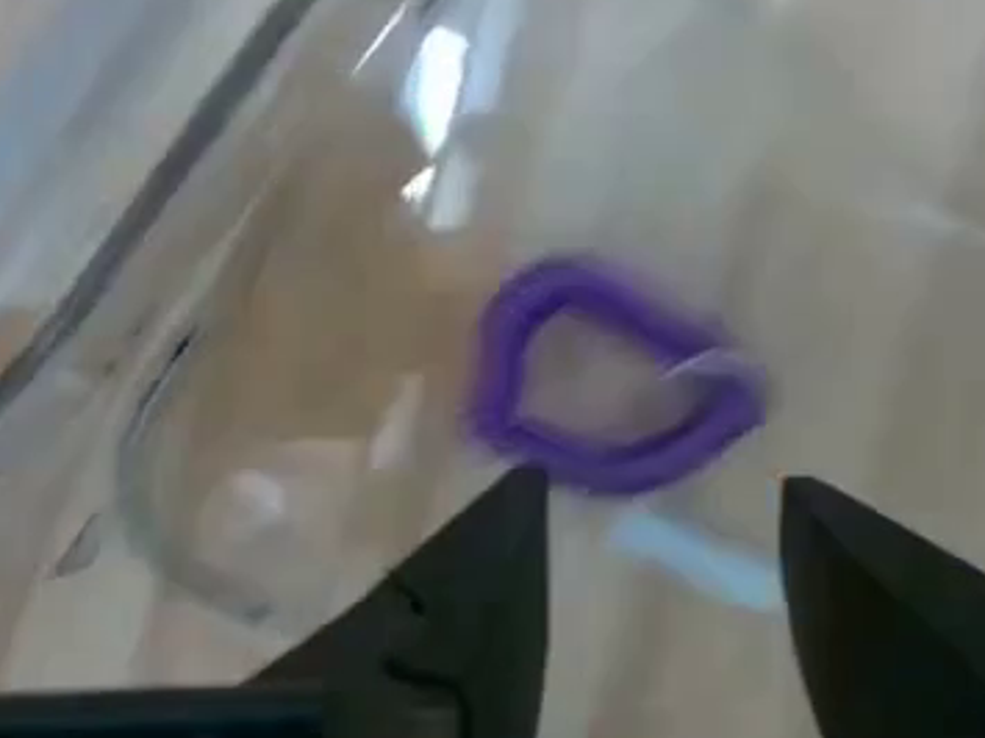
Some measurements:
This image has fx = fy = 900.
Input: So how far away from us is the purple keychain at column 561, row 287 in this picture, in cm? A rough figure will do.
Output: The range from the camera to the purple keychain at column 561, row 287 is 17cm.
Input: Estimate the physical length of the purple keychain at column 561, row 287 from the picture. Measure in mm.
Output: Lengthwise, the purple keychain at column 561, row 287 comes in at around 55mm.
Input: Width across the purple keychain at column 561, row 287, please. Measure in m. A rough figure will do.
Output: The breadth of the purple keychain at column 561, row 287 is about 0.04m.
